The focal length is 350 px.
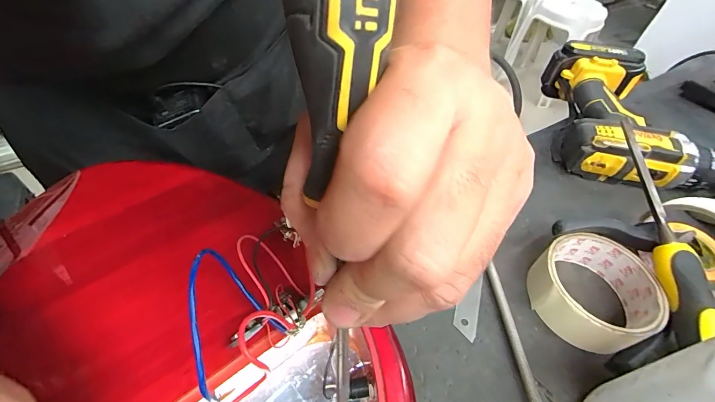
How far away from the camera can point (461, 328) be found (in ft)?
0.885

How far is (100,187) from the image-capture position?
0.261m

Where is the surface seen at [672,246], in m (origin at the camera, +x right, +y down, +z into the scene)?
(0.242, 0.035, 0.266)

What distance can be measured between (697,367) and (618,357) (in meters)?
0.105

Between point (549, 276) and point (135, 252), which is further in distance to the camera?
point (549, 276)

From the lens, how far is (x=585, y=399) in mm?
237

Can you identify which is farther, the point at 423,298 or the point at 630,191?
the point at 630,191

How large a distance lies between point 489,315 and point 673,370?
0.118 meters

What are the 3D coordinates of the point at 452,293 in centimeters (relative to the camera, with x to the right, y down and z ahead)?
(3.1, 3.0, 11.4)

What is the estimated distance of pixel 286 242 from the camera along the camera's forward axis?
234 millimetres

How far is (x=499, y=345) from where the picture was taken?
26.3cm

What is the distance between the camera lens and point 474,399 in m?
0.238

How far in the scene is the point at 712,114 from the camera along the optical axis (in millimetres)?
500

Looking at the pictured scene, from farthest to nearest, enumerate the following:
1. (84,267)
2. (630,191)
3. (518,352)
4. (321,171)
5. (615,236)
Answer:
1. (630,191)
2. (615,236)
3. (518,352)
4. (84,267)
5. (321,171)

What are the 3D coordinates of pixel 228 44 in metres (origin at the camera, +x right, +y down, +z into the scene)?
(-0.119, -0.144, 0.317)

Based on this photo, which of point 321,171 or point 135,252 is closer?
point 321,171

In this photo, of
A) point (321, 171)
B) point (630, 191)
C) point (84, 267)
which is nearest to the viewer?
point (321, 171)

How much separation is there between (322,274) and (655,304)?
27.6cm

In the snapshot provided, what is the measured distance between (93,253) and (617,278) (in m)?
0.405

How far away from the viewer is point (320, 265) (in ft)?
0.419

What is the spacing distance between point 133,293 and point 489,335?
0.820 feet

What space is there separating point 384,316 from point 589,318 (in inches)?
7.71

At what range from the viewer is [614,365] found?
25.5cm
